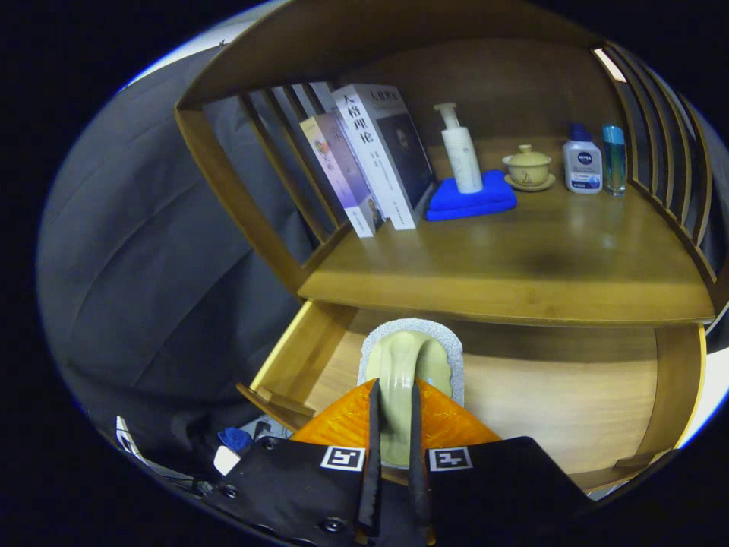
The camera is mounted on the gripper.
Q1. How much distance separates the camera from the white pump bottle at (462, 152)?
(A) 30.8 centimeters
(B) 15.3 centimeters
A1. (A) 30.8 centimeters

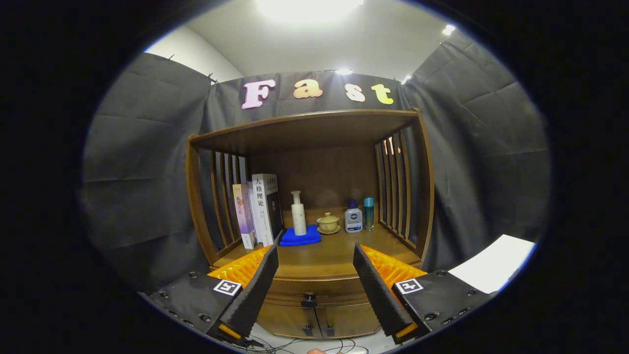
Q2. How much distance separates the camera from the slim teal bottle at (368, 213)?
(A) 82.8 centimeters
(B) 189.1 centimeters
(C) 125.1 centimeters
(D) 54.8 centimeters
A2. (D) 54.8 centimeters

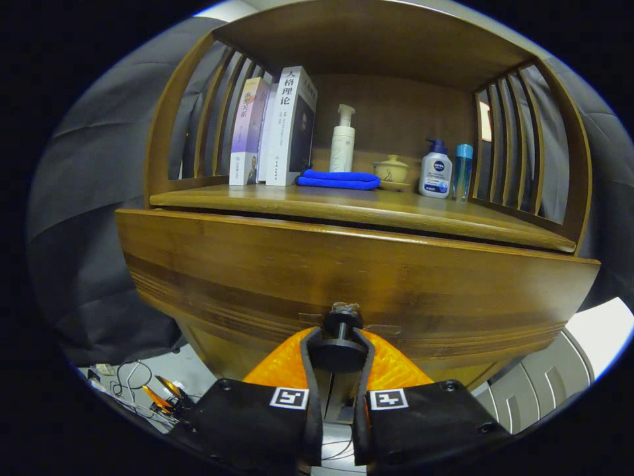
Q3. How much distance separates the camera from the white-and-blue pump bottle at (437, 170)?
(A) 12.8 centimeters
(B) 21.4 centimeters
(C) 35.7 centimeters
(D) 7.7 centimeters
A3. (C) 35.7 centimeters

